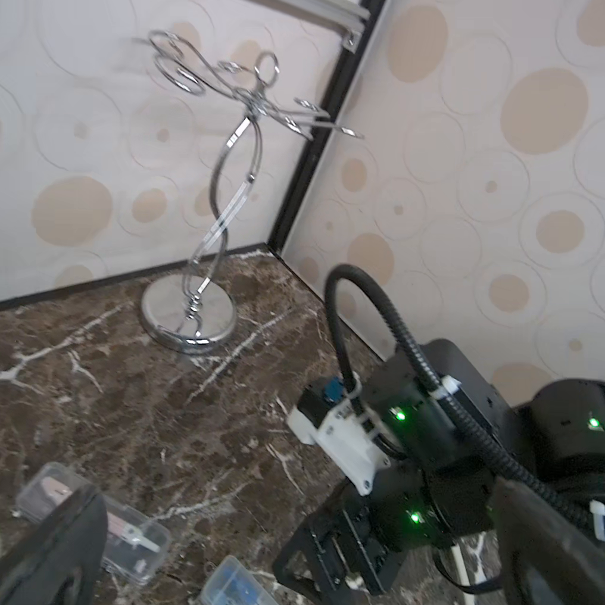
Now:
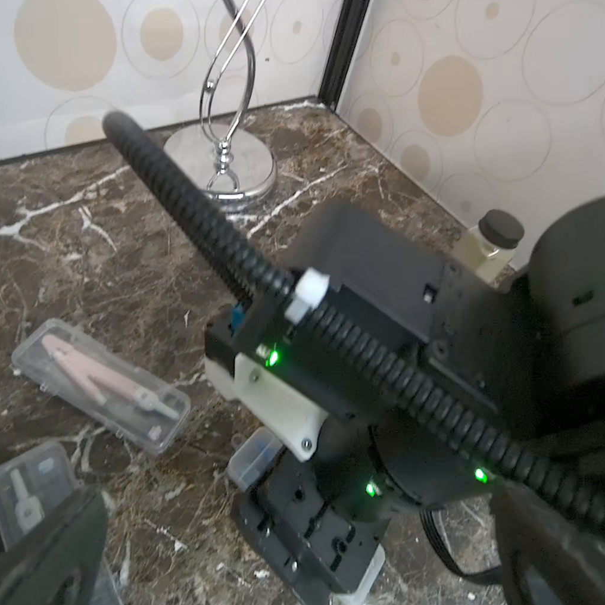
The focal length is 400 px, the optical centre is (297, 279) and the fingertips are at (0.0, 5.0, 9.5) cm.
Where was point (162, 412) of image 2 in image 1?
[146, 546]
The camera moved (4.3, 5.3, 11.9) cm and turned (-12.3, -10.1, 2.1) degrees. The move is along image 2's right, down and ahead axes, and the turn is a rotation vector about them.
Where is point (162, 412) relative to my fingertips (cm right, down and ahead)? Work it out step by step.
Match in image 1: (146, 546)
Lens distortion: small
With the camera's turn undone = (146, 546) rotated by (12.3, 10.1, -2.1) degrees = (241, 431)
Parallax in x = 241 − 162 = 79 px
Pixels from centre = 241 − 297 = -56 px
Depth = (focal length × move right − pixels from centre × move ahead) / parallax = (400 × 4.3 − (-56) × 11.9) / 79 = (1720 − (-666.4)) / 79 = 2386.4 / 79 = 30.2 cm
Right of the camera ≈ -10.2 cm
Down from the camera ≈ 9.4 cm
From the fingertips = (right, down, depth) − fingertips = (-10.2, 9.4, 30.2) − (0.0, 5.0, 9.5) = (-10.2, 4.4, 20.7) cm
Would closing now pinch that exact spot? no
